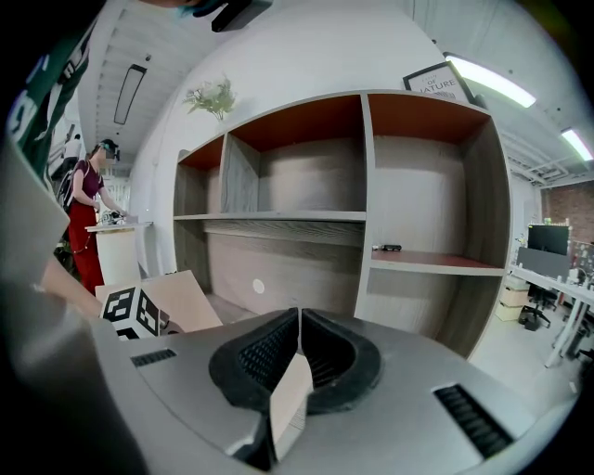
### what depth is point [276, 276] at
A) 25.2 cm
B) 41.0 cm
B

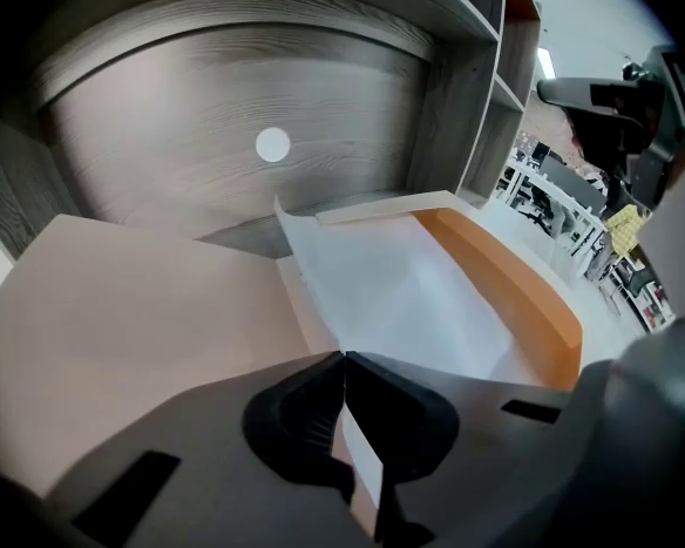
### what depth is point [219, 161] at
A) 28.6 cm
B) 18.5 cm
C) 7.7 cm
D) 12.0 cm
B

